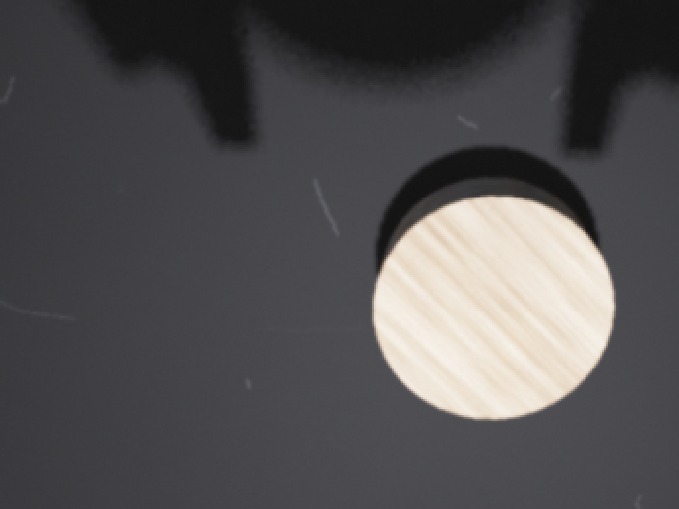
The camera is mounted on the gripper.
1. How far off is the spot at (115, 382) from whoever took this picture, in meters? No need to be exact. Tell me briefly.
It's 0.23 meters away.
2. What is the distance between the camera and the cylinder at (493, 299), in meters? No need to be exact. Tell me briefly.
The cylinder at (493, 299) sits about 0.19 meters away.
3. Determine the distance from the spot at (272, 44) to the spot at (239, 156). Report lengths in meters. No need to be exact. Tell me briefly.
I get 0.03 meters.
